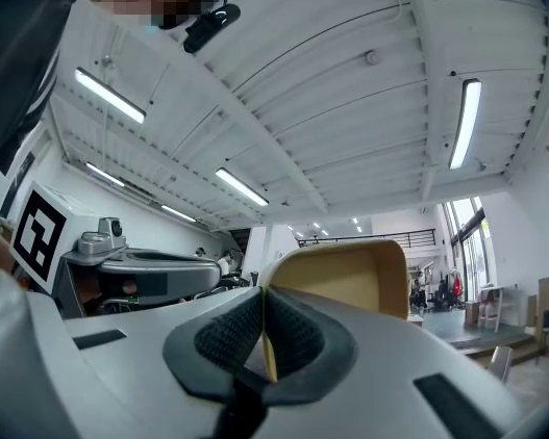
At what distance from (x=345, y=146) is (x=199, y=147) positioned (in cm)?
259.0

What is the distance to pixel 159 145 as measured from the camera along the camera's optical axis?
2.579 m

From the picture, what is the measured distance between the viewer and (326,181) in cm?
314.9

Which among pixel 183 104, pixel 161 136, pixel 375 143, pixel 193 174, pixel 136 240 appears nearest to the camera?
pixel 183 104

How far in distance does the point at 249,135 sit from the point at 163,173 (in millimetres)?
2938

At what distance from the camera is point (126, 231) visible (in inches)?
172.47

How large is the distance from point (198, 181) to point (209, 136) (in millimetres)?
1577

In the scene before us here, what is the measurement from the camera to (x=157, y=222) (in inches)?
206.70

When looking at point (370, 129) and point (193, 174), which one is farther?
point (193, 174)

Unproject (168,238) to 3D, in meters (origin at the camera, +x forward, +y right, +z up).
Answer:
(5.476, -4.185, -0.823)

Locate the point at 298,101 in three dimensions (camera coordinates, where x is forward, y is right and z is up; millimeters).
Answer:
(1673, 322, 1483)

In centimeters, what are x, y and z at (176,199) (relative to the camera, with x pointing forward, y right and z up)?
(489.9, -342.4, 67.6)

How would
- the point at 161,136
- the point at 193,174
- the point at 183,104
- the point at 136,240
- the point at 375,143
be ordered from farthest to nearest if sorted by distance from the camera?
the point at 136,240 → the point at 193,174 → the point at 161,136 → the point at 375,143 → the point at 183,104

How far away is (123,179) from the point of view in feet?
13.110

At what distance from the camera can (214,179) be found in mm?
3600

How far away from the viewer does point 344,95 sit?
149.8cm

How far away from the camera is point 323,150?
2391mm

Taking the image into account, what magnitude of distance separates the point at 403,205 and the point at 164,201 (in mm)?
7399

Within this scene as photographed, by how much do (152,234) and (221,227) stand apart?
107.75 inches

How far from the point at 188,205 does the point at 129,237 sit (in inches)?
101.01

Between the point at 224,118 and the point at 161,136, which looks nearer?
the point at 224,118

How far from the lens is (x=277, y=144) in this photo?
2.306 m

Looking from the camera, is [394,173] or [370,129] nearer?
[370,129]
